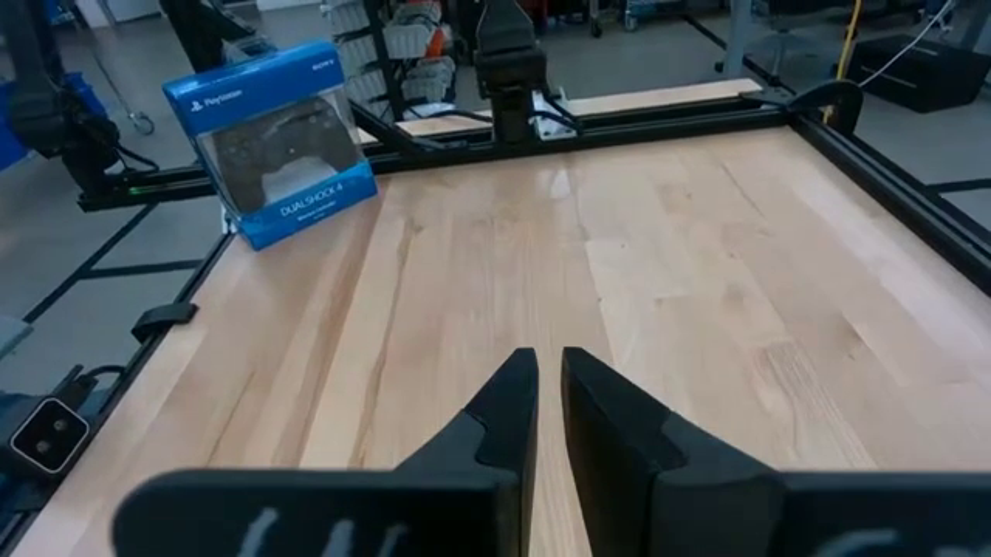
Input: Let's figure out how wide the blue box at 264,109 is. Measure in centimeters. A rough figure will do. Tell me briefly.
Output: Around 17 cm across.
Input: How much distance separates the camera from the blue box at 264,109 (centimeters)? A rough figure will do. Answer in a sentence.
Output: I'd say 51 cm.
